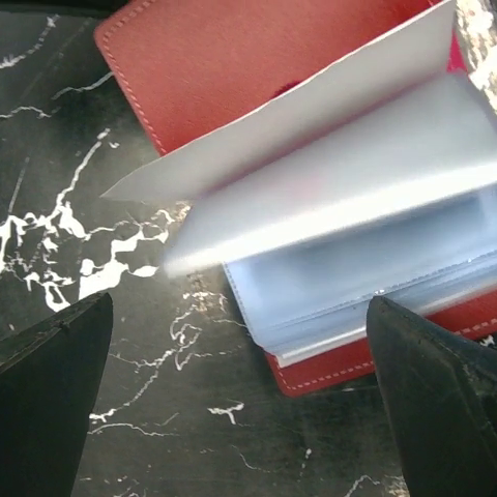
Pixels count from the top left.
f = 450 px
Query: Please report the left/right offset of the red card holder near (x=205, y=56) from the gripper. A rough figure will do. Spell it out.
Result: Left by one centimetre.
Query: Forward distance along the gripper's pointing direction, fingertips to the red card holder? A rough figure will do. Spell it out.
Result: Seven centimetres.
